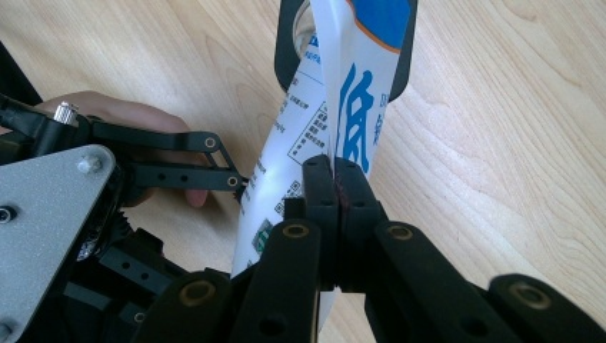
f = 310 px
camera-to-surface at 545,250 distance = 251 millimeters
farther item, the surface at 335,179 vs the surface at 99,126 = the surface at 99,126
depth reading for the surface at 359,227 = 79 millimeters
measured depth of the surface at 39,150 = 104 millimeters
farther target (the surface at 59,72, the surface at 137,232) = the surface at 59,72
